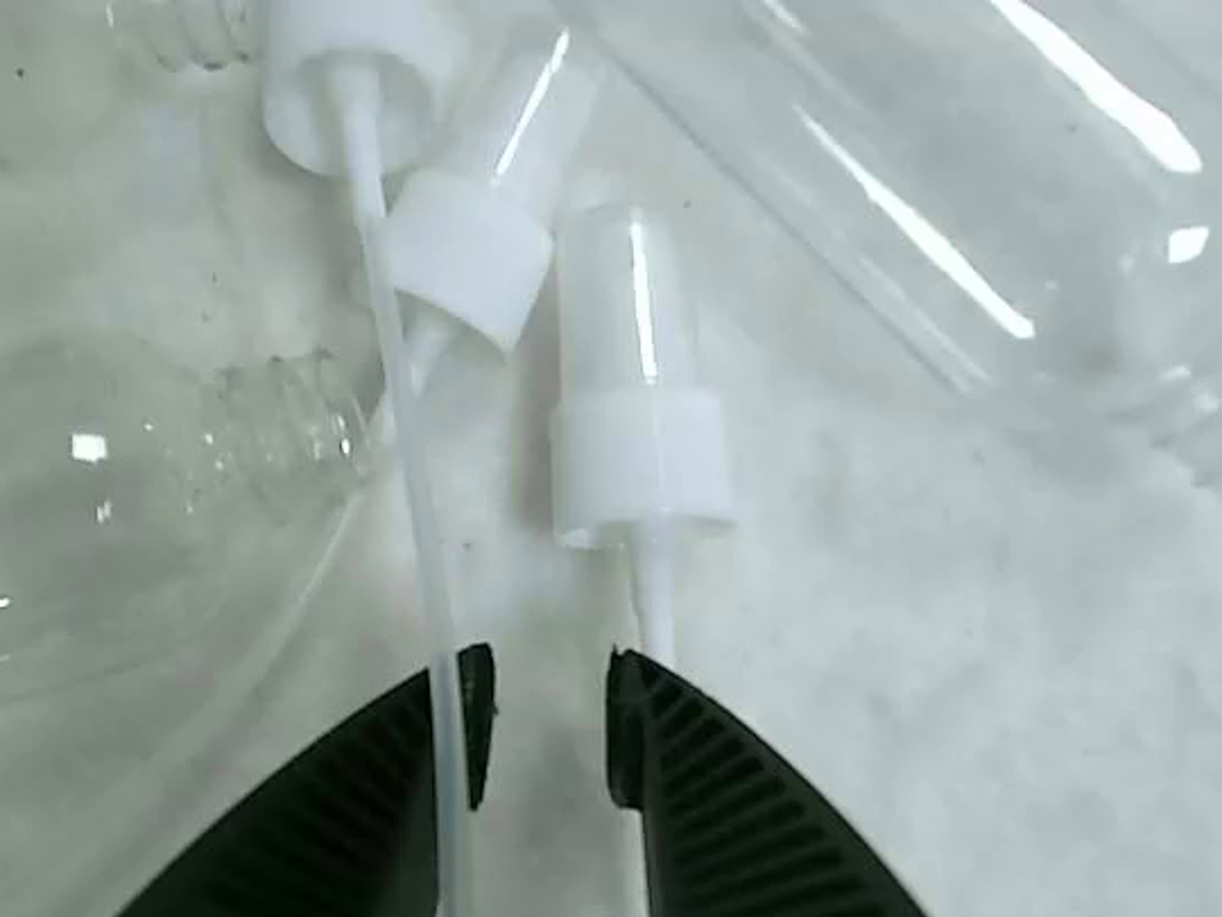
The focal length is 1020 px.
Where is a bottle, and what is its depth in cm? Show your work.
Location: (44, 519)
Edge pixels: (17, 351), (112, 670)
Apparent size = sqrt((112 - 17)^2 + (670 - 351)^2) = 333 px
Real size ≈ 4.7 cm
Depth = focal length * real size / apparent size = 1020 * 4.7 / 333 = 14.4 cm
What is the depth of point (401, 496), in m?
0.139
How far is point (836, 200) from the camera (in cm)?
13.4
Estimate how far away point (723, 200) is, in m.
0.135
